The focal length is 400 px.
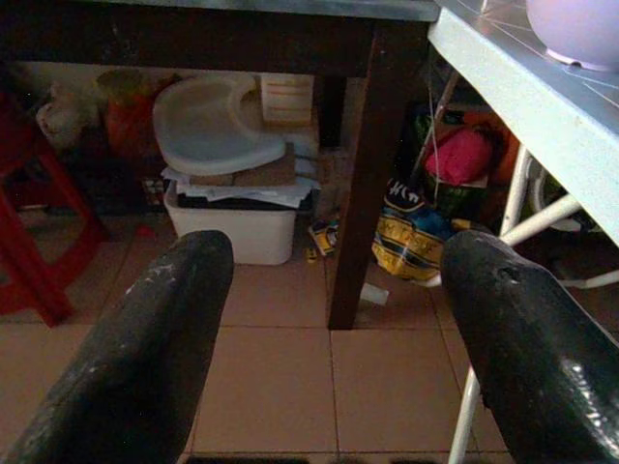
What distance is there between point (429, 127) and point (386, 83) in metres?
0.481

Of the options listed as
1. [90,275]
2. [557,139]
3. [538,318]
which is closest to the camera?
[538,318]

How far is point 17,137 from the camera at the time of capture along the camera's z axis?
2.541ft

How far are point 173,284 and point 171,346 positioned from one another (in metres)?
0.011

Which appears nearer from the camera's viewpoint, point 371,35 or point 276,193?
point 371,35

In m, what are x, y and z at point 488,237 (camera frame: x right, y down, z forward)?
(0.043, 0.002, 0.096)

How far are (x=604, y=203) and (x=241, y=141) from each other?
2.764 feet

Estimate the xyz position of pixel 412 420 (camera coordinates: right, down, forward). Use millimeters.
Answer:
(205, 389, 801)

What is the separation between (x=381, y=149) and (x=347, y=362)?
504 mm

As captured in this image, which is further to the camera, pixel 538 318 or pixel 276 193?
pixel 276 193

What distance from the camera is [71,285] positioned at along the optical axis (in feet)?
3.200

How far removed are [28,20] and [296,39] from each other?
311 mm

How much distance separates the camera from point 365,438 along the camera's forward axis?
2.540 ft

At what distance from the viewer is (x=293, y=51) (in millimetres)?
495

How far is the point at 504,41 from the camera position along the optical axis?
352mm

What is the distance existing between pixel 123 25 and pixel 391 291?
2.644 ft

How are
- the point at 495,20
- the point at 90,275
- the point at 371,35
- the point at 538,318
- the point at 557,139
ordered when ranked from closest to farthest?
the point at 538,318, the point at 557,139, the point at 495,20, the point at 371,35, the point at 90,275

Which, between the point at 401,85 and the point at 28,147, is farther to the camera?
the point at 28,147

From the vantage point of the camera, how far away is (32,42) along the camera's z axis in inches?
18.62

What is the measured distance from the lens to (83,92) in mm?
1015

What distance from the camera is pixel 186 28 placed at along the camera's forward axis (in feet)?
1.537

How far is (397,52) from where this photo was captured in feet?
1.618

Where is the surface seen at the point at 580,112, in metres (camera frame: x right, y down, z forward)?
(0.169, -0.074, 0.245)
